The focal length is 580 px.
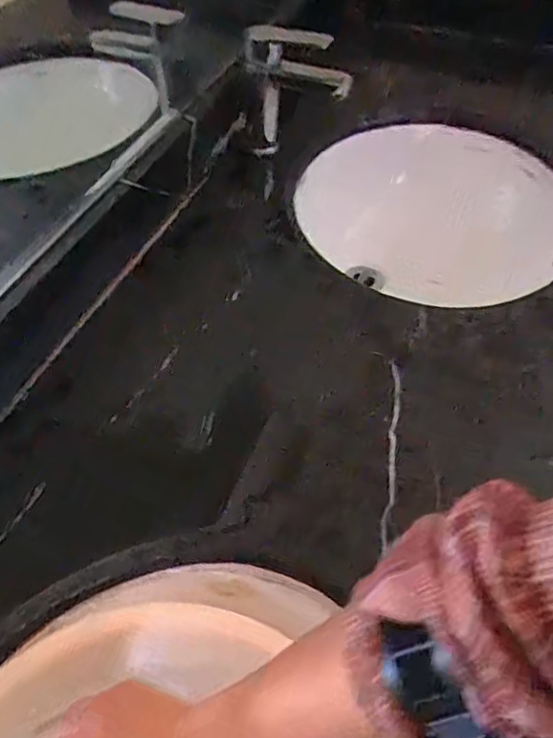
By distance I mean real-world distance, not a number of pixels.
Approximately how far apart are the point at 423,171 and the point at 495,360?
505 mm

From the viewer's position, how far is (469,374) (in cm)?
57.3

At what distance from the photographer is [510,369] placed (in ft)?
1.912

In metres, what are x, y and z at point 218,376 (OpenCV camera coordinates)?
(-0.055, 0.008, 0.553)

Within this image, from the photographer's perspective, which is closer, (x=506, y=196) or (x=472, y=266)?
(x=506, y=196)

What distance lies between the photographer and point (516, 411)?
55.3 cm

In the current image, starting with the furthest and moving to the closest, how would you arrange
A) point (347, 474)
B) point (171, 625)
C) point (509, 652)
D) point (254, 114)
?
point (254, 114)
point (347, 474)
point (171, 625)
point (509, 652)

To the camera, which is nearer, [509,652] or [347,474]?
[509,652]

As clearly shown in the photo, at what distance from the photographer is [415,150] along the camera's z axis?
0.950 metres

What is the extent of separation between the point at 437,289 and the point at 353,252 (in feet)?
0.584

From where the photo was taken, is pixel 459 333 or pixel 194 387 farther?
pixel 459 333

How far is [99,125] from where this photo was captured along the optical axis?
1.166m

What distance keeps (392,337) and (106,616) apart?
14.43 inches

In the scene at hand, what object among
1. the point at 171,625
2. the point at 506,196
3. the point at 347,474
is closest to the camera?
the point at 171,625

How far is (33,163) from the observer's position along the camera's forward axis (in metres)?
1.112

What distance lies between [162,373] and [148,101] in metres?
0.826

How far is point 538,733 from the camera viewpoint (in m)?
0.238

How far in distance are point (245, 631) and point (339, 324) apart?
0.305 m

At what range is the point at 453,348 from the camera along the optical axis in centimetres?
58.9

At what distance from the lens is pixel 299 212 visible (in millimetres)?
1067

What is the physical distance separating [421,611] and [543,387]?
37.6cm

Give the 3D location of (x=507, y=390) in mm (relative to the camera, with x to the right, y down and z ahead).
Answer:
(221, 21, 570)

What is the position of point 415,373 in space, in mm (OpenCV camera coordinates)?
(133, 5, 566)
